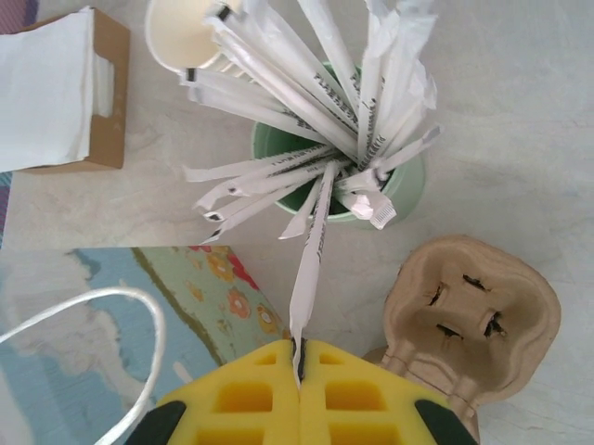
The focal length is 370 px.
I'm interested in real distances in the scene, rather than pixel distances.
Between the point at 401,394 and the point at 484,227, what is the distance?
0.314 meters

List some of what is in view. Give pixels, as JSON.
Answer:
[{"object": "white wrapped stirrer", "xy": [311, 260]}, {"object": "mint-green cup", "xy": [399, 190]}]

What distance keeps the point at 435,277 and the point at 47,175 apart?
605mm

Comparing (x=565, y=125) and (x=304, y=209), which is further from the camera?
(x=565, y=125)

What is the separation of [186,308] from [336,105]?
7.83 inches

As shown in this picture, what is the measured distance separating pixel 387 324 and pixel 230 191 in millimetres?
162

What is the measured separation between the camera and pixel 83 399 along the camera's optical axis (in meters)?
0.191

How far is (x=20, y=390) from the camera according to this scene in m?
0.173

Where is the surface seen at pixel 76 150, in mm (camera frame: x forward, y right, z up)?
(472, -282, 96)

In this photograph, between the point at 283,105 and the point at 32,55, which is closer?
the point at 283,105

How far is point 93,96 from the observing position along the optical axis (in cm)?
47.1

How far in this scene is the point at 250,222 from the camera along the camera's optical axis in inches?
17.08

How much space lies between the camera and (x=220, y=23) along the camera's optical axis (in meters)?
0.200

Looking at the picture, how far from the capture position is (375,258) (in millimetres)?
373

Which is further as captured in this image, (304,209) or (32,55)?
(32,55)

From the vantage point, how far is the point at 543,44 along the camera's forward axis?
32.3 cm

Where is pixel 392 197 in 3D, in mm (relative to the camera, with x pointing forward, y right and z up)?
(249, 68, 18)

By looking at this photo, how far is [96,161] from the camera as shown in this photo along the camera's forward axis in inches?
18.89
